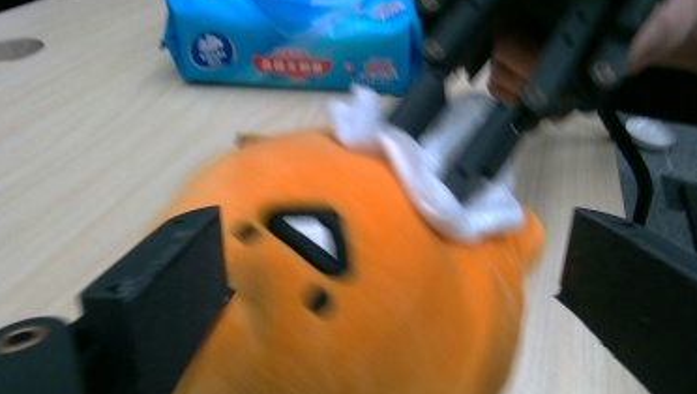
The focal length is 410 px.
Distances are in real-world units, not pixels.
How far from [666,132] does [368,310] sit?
1.730 meters

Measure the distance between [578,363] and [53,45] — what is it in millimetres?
482

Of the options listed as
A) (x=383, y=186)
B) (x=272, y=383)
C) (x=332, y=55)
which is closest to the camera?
(x=272, y=383)

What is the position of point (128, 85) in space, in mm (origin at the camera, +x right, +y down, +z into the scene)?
(-181, -92, 338)

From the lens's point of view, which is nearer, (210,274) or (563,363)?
(210,274)

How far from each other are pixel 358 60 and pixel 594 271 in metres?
0.268

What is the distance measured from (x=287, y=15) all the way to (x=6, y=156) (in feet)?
0.692

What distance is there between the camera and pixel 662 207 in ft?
3.874

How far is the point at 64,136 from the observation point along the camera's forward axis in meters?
0.286

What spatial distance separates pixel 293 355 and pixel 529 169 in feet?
0.755

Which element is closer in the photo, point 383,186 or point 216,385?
point 216,385

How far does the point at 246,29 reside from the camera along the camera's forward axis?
0.998 feet

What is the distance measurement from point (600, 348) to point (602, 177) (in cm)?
13.6

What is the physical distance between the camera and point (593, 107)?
15.3 cm

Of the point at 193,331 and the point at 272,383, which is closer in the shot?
the point at 193,331

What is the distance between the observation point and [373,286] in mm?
112

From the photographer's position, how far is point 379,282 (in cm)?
11.3

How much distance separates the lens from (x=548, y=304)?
200 mm

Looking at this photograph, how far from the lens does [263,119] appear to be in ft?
1.014

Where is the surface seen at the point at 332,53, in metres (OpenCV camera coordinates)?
(-0.012, -0.109, 0.311)

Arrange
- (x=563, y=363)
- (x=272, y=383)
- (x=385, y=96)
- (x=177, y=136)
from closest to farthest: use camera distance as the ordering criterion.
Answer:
(x=272, y=383)
(x=563, y=363)
(x=177, y=136)
(x=385, y=96)

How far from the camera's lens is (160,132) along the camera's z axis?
0.962 ft

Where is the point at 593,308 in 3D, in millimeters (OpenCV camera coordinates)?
(50, 23, 81)
